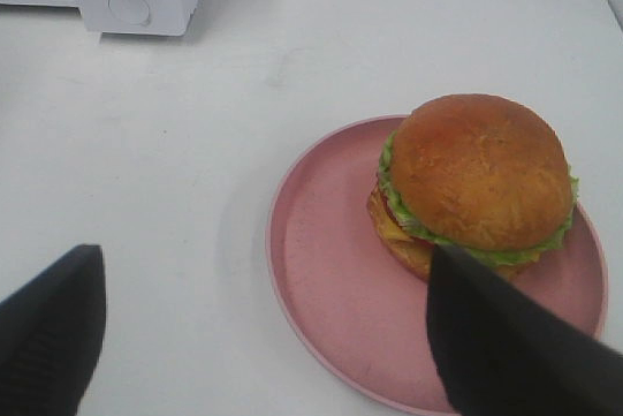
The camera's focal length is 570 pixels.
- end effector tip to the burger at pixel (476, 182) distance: 219 mm
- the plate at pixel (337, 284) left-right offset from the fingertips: right: 50 mm
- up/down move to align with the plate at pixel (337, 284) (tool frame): down: 152 mm
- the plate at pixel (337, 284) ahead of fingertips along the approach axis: 212 mm
